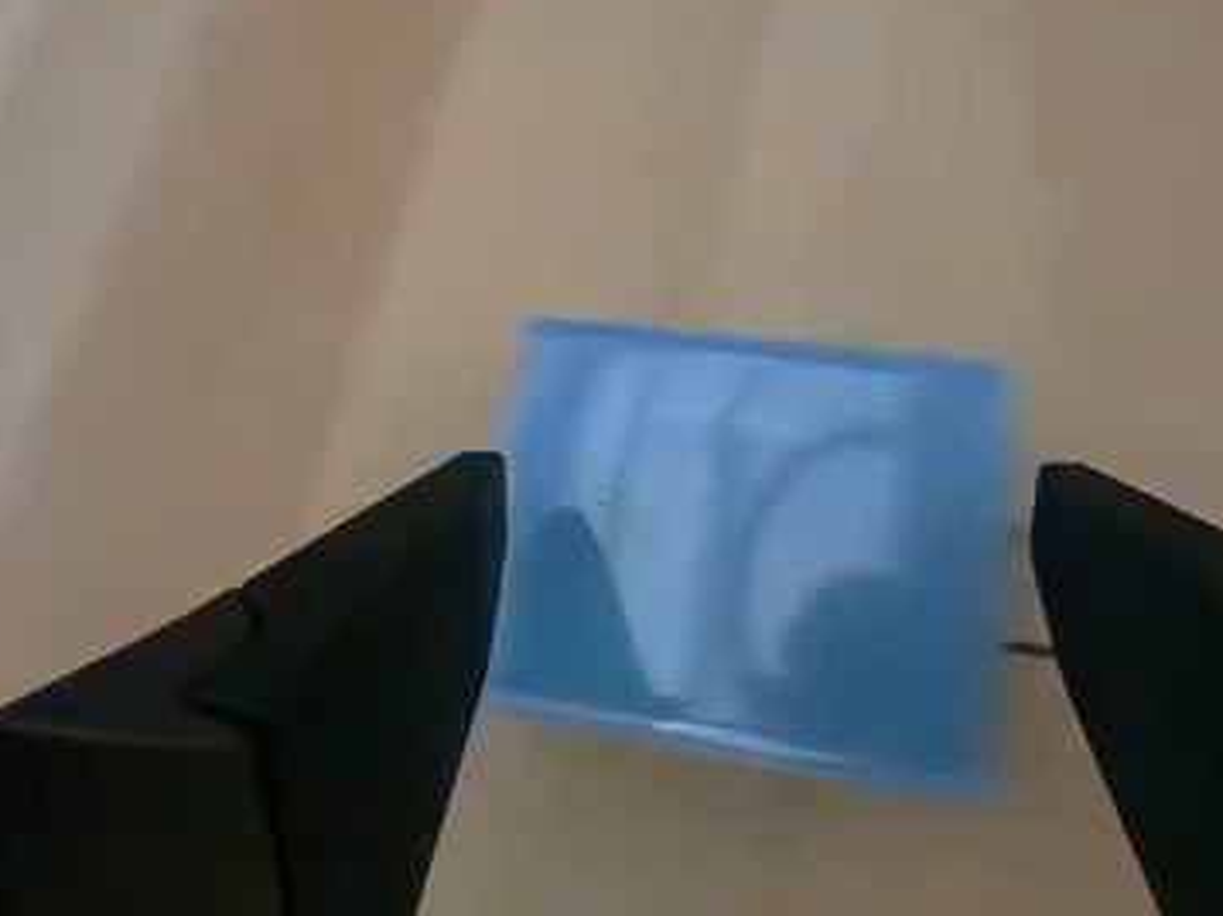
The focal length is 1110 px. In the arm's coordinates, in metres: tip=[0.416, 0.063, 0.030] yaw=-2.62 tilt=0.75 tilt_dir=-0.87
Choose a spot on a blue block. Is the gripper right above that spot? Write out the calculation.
Blue block: pixel (749, 545)
Spot straight below the gripper: (769, 516)
Gap right in the picture ≈ -0.001 m
Gap up in the picture ≈ -0.003 m
Picture right, in the arm's axes = (cos(yaw), sin(yaw)) = (cos(-2.62), sin(-2.62)) = (-0.867, -0.498)
Picture up, in the arm's axes = (-sin(yaw), cos(yaw)) = (0.498, -0.867)
Move = gap right × picture right + gap up × picture up = -0.001 × (-0.867, -0.498) + (-0.003) × (0.498, -0.867) = (-0.001, 0.003) m
Target = tip + move = (0.416, 0.063) + (-0.001, 0.003) = (0.415, 0.066) m
Length of the move = √((-0.001)² + 0.003²) = 0.003 m
Lined up (within 0.02 m)? 0.003 < 0.02, so yes
